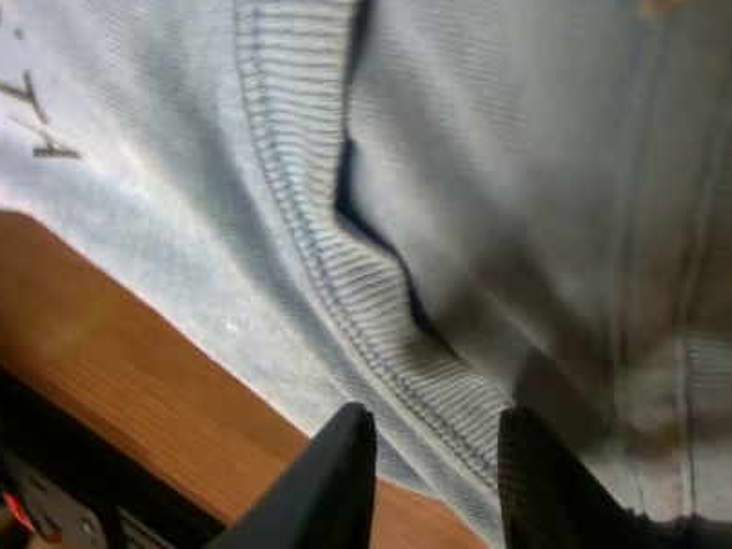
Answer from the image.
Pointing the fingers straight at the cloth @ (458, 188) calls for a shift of 0.003 meters right and 0.042 meters up.
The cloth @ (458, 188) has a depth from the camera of 0.078 meters.
